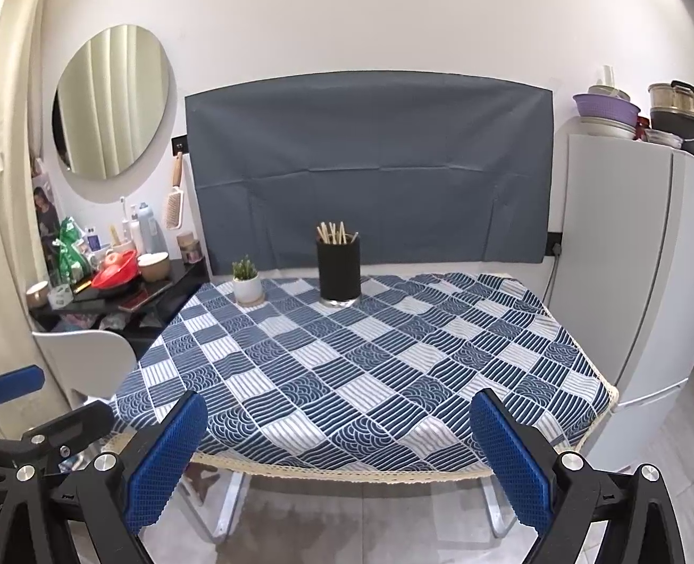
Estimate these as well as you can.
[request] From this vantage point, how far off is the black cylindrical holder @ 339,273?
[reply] 790 mm.
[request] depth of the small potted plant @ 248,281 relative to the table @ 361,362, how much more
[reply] The small potted plant @ 248,281 is farther by 199 mm.
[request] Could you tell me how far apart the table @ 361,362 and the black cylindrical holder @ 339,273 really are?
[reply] ~254 mm
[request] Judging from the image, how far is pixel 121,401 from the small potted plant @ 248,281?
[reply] Roughly 434 mm.
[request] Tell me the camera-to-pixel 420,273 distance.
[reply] Pixel 420,273 sits about 1042 mm away.
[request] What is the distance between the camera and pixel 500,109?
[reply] Estimated at 830 mm.
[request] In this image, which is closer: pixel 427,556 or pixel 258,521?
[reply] The closer one is pixel 427,556.
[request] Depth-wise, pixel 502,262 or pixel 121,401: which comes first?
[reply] That's pixel 121,401.
